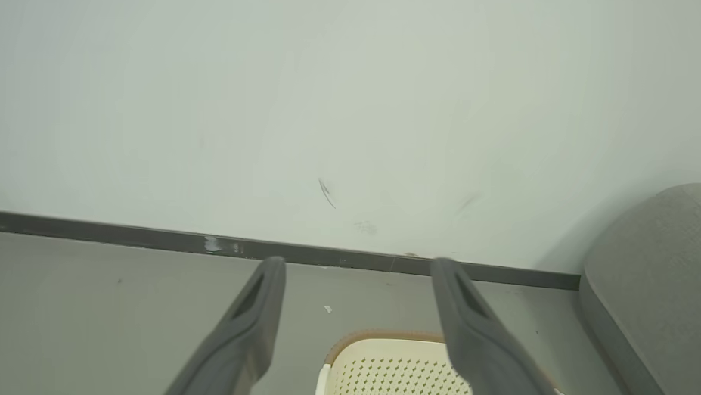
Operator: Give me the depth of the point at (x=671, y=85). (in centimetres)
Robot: 52.4 centimetres.
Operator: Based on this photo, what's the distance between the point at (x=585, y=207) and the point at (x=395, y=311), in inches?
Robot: 15.6 inches.
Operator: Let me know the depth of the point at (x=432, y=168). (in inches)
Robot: 24.1 inches.
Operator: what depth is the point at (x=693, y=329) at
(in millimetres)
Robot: 455 millimetres.
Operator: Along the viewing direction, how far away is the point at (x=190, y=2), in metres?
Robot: 0.470 metres.
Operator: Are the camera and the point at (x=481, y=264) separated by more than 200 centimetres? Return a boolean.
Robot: False
